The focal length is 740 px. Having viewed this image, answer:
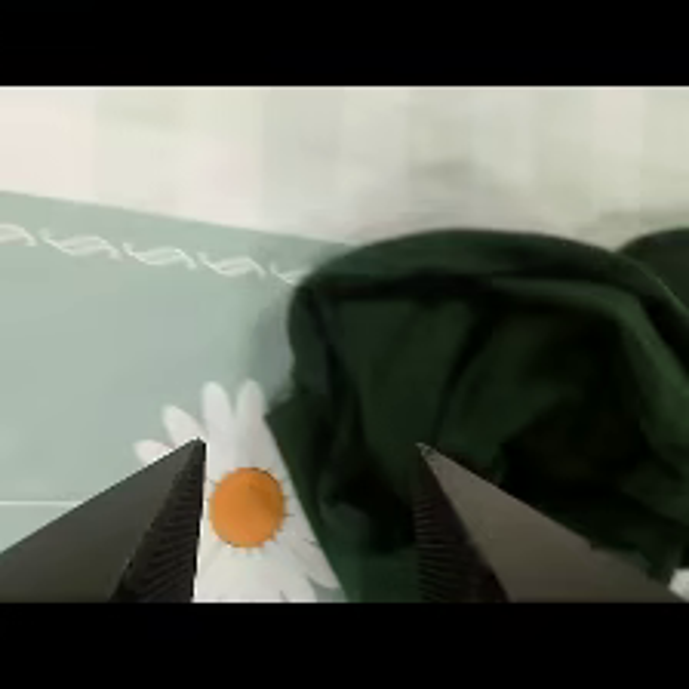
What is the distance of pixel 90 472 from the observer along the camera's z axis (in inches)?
12.85

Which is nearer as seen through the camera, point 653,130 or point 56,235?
point 56,235

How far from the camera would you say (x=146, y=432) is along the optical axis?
1.101ft

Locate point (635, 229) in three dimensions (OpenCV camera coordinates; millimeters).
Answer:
(188, -76, 443)

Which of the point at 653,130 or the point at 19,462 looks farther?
the point at 653,130

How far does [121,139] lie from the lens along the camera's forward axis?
13.18 inches

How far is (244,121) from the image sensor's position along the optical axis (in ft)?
1.168

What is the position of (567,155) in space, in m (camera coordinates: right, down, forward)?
(0.142, -0.116, 0.426)

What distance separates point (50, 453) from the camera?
0.321 m

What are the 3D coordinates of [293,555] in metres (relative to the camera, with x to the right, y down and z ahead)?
(-0.013, 0.097, 0.360)

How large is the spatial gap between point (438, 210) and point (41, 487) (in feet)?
0.785

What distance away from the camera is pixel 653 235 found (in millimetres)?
445

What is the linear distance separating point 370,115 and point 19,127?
169 millimetres

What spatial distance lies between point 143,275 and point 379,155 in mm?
138

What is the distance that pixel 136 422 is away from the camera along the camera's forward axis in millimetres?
334

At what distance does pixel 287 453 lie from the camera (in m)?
0.357

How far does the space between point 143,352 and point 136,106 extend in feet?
0.370

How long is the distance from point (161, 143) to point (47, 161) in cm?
5.1

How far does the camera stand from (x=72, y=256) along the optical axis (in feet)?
1.069

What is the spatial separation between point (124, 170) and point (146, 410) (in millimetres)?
109
